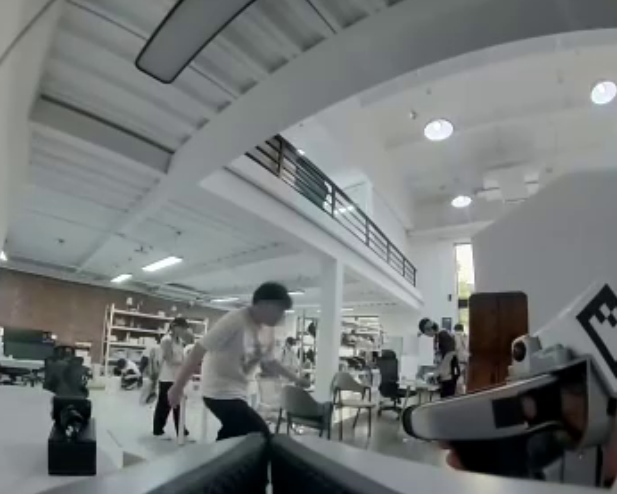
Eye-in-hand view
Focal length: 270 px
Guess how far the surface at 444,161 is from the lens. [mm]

Around 6363 millimetres.

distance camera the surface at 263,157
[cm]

Around 318.4 centimetres.

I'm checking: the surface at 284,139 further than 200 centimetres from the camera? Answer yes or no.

Yes.

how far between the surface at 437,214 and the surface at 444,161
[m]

Around 1.896 metres.

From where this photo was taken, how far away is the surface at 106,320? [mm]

Around 4586 millimetres.

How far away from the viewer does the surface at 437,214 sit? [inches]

Around 308.3 inches.

